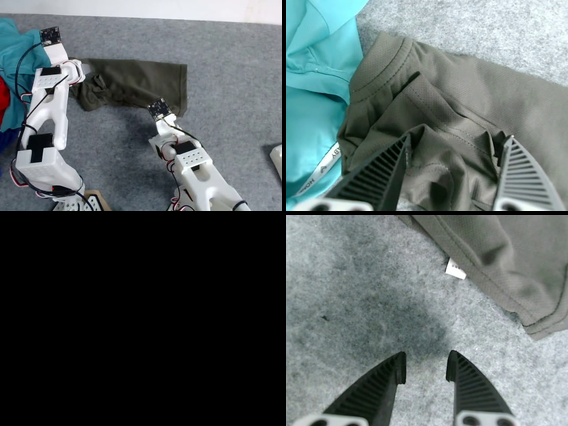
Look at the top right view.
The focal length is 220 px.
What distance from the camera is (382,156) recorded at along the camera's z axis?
10.7 cm

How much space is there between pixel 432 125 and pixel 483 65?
0.240 feet

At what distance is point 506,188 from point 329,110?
13.2cm

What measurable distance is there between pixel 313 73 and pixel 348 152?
62mm

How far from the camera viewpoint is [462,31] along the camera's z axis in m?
0.192

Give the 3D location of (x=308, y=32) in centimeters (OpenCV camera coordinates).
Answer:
(-8.5, -5.3, 15.6)

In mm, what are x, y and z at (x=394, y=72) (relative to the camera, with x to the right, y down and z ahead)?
(-22, -22, 145)

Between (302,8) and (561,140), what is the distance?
0.231 m

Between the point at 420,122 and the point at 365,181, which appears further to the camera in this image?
the point at 420,122

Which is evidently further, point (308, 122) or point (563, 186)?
point (563, 186)

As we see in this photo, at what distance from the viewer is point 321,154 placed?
0.527ft

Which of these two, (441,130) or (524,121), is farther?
(524,121)

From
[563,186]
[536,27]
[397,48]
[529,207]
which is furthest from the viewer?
[536,27]

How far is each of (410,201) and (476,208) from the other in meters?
0.049

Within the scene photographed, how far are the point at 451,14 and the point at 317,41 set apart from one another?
0.112m

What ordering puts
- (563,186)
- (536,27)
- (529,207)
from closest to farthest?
(529,207) → (563,186) → (536,27)

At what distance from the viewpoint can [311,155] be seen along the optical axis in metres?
0.159

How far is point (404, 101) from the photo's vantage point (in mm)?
151

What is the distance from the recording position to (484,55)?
19.0cm

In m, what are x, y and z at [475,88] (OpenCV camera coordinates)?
(0.040, -0.015, 0.181)

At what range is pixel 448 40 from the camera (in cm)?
18.9

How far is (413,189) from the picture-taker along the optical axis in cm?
15.1

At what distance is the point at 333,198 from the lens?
0.076 m
